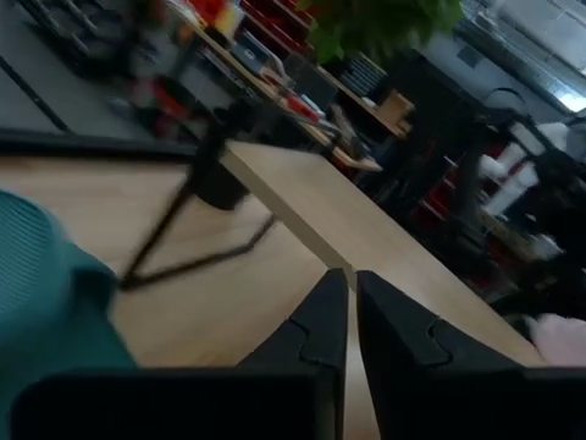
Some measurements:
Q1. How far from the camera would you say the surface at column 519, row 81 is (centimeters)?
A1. It's 409.0 centimeters away.

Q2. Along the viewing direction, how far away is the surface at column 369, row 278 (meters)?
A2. Looks like 0.096 meters.

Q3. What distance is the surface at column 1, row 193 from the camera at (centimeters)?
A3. The surface at column 1, row 193 sits about 18.6 centimeters away.

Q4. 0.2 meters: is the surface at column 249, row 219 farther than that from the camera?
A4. yes

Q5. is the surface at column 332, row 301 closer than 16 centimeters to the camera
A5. yes

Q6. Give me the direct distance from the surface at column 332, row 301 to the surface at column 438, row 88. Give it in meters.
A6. 5.000 meters or so.

